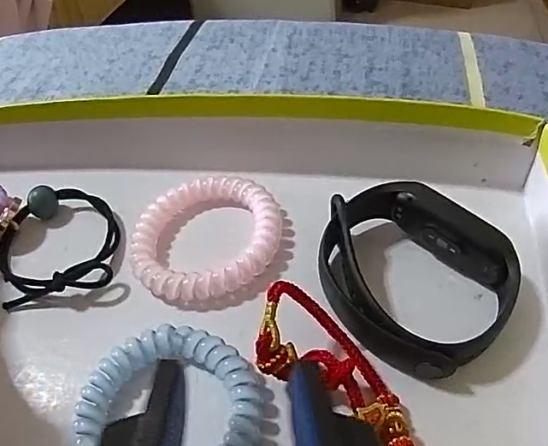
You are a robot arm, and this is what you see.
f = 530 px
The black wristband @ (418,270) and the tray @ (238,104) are nine centimetres apart.
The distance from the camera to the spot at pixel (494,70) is twenty-four centimetres.
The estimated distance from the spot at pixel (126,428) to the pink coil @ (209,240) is ten centimetres.
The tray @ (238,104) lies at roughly nineteen centimetres from the camera.
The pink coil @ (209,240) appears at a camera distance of eighteen centimetres.
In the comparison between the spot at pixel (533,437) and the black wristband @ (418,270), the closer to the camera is the spot at pixel (533,437).
